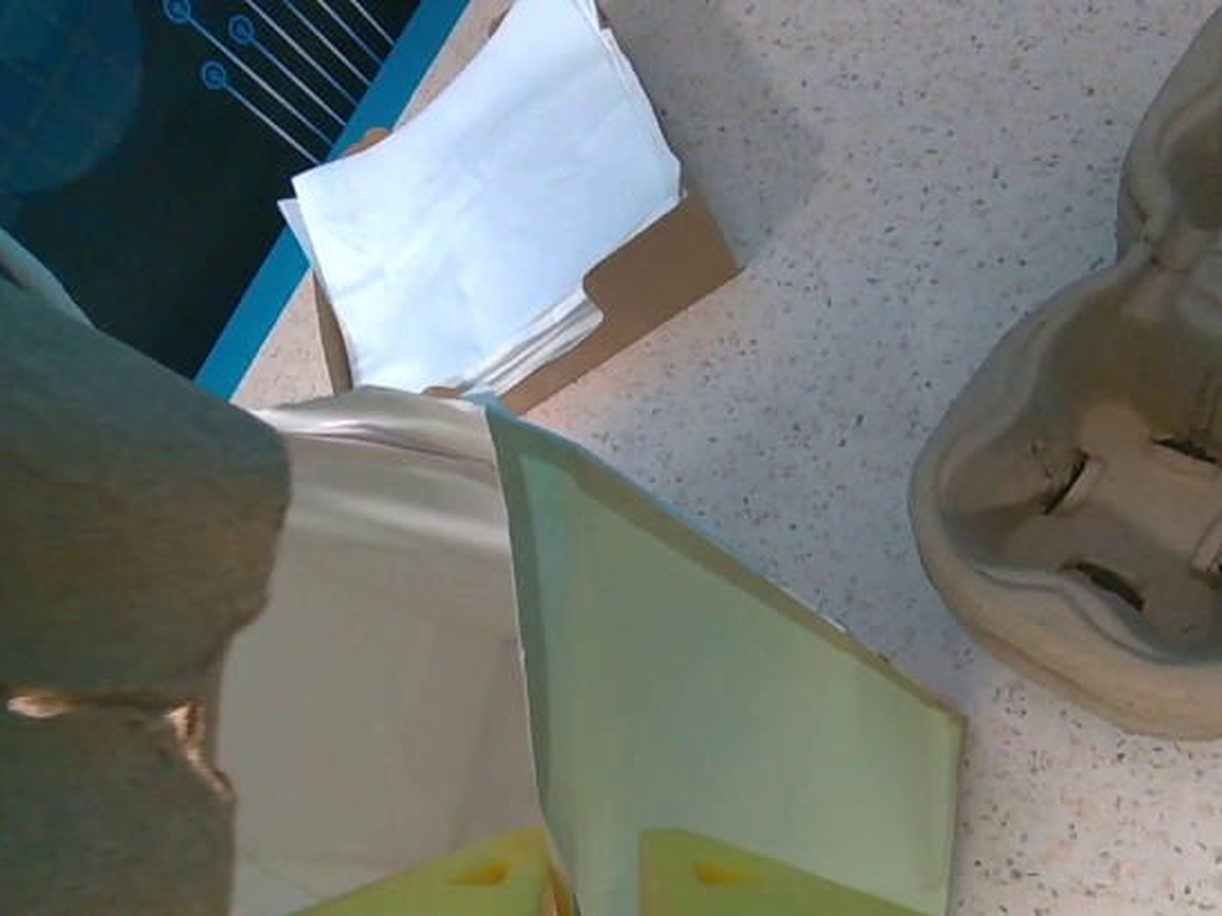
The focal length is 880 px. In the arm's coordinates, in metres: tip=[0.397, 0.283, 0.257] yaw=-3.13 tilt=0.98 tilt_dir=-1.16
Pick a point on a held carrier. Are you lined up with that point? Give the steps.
Held carrier: pixel (23, 649)
Going straight down, the gripper lands at: (968, 905)
Error right in the image ≈ -0.017 m
Error up in the image ≈ 0.012 m
Image right, in the arm's axes = (cos(yaw), sin(yaw)) = (cos(-3.13), sin(-3.13)) = (-1.000, -0.012)
Image up, in the arm's axes = (-sin(yaw), cos(yaw)) = (0.012, -1.000)
Move = error right × image right + error up × image up = -0.017 × (-1.000, -0.012) + 0.012 × (0.012, -1.000) = (0.017, -0.012) m
New position = tip + move = (0.397, 0.283) + (0.017, -0.012) = (0.414, 0.271) m
Length of the move = √(0.017² + (-0.012)²) = 0.021 m
Lined up (within 0.02 m)? 0.021 ≥ 0.02, so no
